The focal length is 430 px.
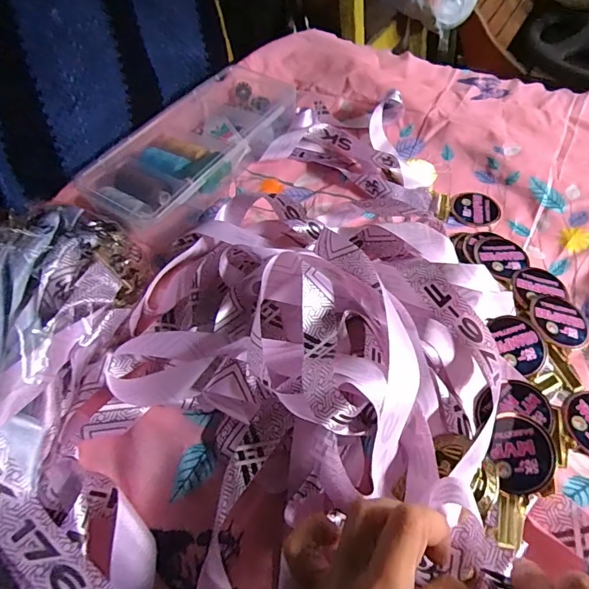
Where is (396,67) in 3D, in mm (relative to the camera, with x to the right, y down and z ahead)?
(149, -333, 586)

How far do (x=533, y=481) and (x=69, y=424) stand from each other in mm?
314

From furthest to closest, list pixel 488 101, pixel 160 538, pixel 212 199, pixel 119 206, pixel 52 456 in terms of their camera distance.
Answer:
pixel 488 101 → pixel 212 199 → pixel 119 206 → pixel 52 456 → pixel 160 538

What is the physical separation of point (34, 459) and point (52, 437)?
0.02m

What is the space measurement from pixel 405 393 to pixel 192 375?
0.15 meters

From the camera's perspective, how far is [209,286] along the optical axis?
0.40m

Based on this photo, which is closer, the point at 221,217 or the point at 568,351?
the point at 568,351

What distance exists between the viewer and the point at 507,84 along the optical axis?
546mm

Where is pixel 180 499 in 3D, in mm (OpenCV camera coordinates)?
(-71, 131, 302)

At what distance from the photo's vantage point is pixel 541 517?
0.871ft

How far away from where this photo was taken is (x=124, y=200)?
438 mm

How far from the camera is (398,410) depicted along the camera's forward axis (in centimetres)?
28.1

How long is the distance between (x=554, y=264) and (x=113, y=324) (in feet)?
1.25

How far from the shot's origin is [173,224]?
17.71 inches

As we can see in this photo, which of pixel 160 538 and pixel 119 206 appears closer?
pixel 160 538

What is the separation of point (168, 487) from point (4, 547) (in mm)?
86

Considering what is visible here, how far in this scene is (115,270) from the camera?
0.35 meters

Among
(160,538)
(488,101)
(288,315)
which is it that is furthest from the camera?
(488,101)

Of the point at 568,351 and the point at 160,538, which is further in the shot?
the point at 568,351

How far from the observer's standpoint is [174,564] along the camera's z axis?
0.923 ft

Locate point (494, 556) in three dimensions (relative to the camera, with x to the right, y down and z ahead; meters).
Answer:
(0.118, 0.152, 0.255)

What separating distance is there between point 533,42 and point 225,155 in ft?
3.80

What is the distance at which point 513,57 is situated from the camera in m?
1.09
